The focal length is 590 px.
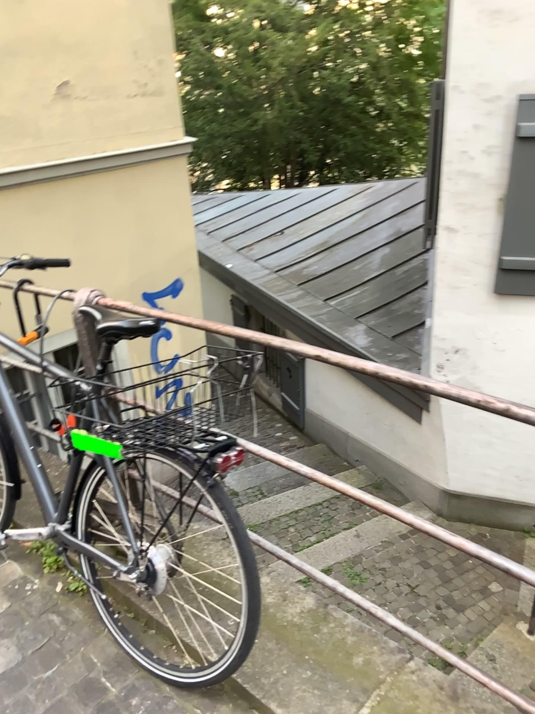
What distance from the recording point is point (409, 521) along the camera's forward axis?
1.24 metres

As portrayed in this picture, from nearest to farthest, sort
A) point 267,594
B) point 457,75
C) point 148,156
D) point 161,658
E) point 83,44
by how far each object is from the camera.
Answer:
point 161,658
point 267,594
point 457,75
point 83,44
point 148,156

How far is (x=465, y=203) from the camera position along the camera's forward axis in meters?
3.73

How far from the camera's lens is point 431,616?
3.83 meters

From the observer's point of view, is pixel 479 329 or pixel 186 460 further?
pixel 479 329

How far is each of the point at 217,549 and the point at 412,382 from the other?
50.3 inches

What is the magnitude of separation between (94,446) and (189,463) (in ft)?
0.83

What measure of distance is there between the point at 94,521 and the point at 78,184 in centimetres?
282

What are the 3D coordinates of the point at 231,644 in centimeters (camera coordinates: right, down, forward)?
(-11, 83, 169)

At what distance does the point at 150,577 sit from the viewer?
1.68m

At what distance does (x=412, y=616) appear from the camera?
3.83 meters

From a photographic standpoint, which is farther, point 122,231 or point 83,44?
point 122,231

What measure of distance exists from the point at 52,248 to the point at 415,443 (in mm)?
3212

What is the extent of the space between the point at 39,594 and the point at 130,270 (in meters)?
3.07

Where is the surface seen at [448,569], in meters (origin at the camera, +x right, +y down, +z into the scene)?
(1.31, 1.55, 4.29)

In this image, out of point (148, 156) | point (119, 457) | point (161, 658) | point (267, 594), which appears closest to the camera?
point (119, 457)

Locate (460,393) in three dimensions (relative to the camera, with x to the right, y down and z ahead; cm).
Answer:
(35, 7, 107)

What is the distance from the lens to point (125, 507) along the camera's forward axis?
6.26ft

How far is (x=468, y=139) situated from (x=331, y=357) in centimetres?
287

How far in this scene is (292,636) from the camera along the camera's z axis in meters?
1.73

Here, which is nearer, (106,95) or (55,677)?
(55,677)

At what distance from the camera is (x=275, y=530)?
15.4 ft

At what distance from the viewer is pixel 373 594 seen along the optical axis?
13.2 ft
